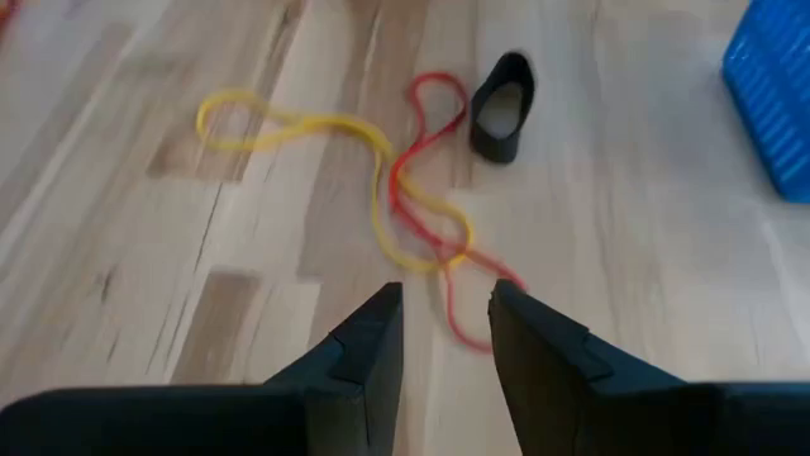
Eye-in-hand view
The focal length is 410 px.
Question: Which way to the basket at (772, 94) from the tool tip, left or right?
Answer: right

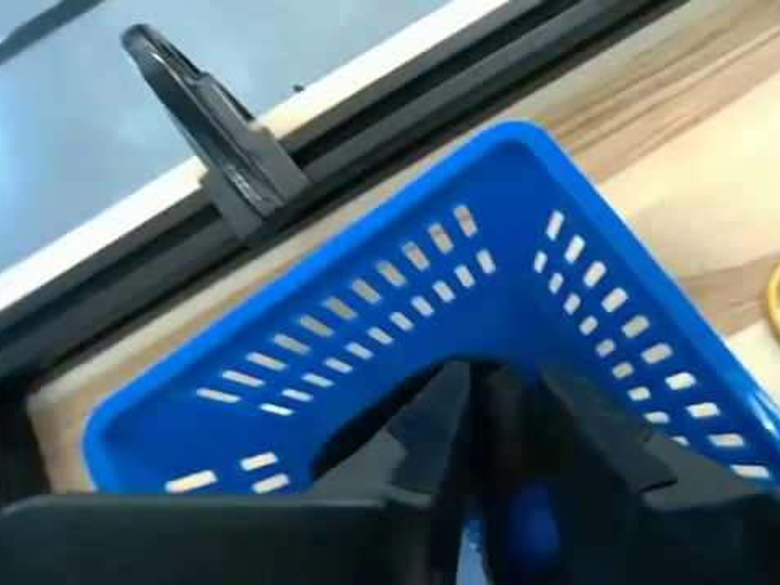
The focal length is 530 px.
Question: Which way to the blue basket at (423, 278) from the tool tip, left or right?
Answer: left

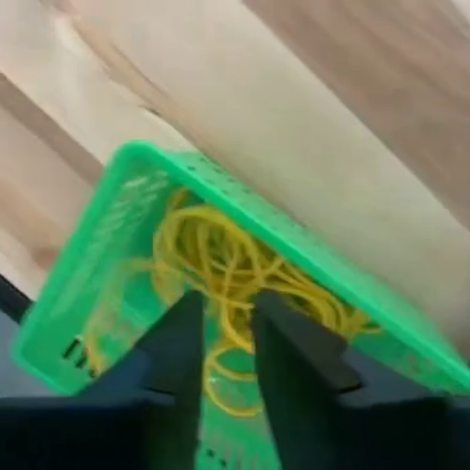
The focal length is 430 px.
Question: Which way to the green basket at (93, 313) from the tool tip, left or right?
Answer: left

